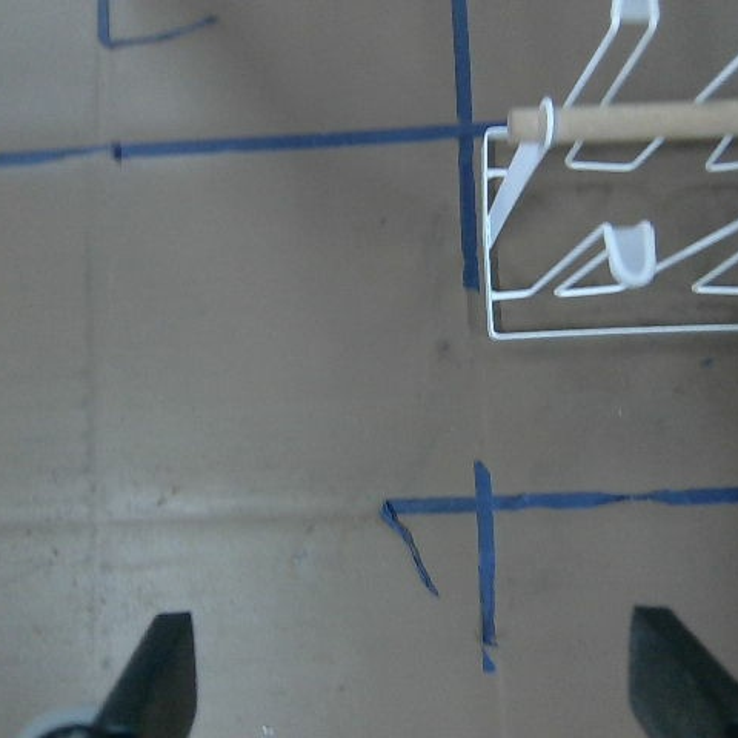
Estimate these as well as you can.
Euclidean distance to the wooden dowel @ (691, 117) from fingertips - 239 mm
